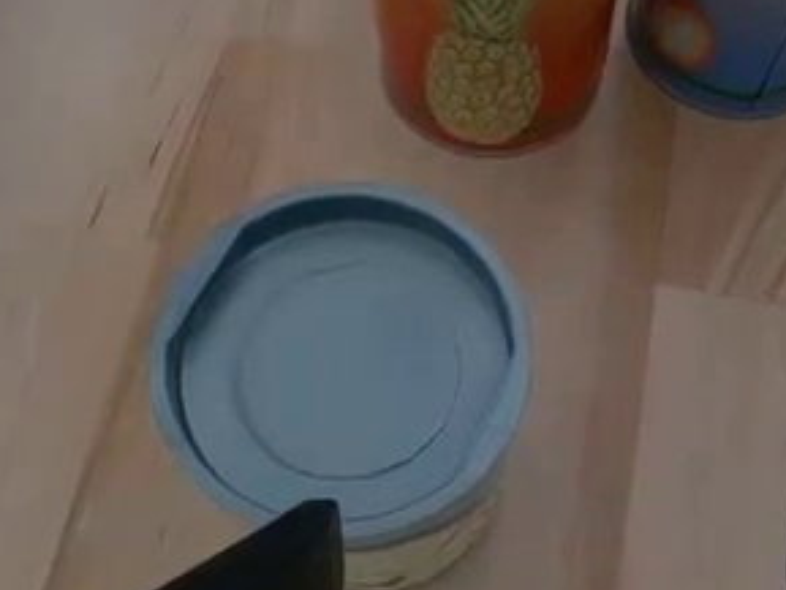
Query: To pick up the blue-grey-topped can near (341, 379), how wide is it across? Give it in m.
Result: I'd estimate 0.065 m.
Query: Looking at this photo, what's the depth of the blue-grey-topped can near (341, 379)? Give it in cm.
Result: 15.8 cm, roughly.
